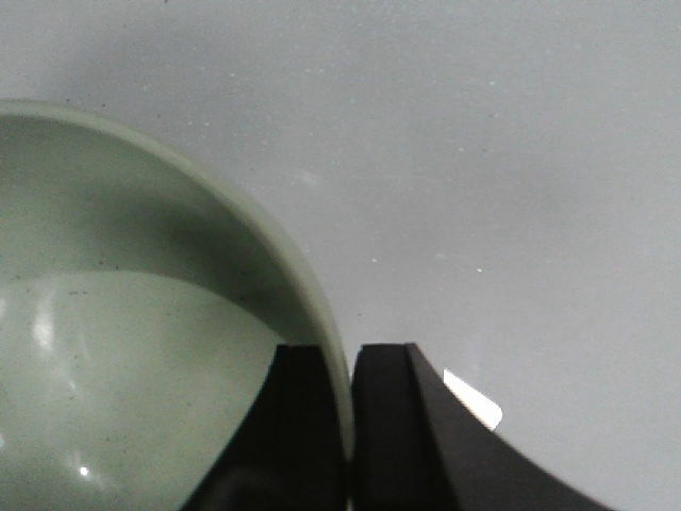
The depth at the surface at (429, 36) is 7.1 inches.
The depth at the surface at (422, 231) is 7.3 inches.
The Euclidean distance from the surface at (429, 36) to the surface at (364, 81) measures 1.0 inches.
Measured from the camera, the surface at (405, 410) is 3.6 inches away.
The depth of the surface at (213, 238) is 5.8 inches.
Comparing how far the surface at (217, 454) and the surface at (364, 81) are from the camera, the nearer is the surface at (217, 454).
The direct distance between the surface at (405, 410) and the surface at (213, 238) works out to 3.1 inches.
The actual distance between the surface at (217, 454) and the surface at (422, 231) is close to 3.8 inches.
